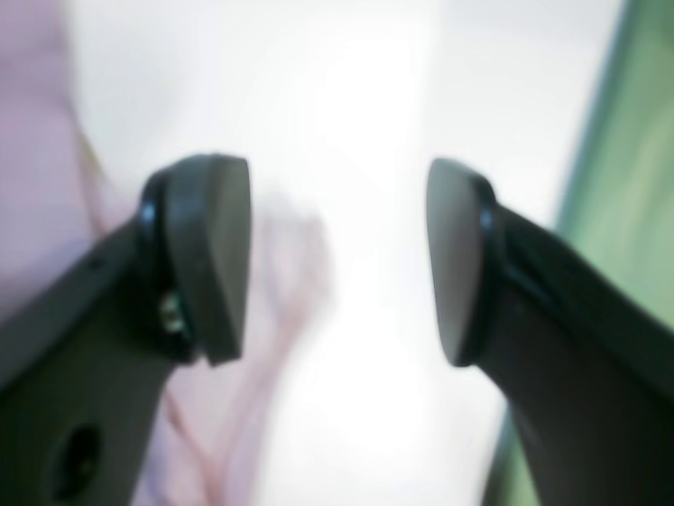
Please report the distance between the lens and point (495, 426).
0.252 m

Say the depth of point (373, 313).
0.220 m

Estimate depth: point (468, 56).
0.235 m

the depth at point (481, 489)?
0.250 m

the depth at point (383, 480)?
0.226 m

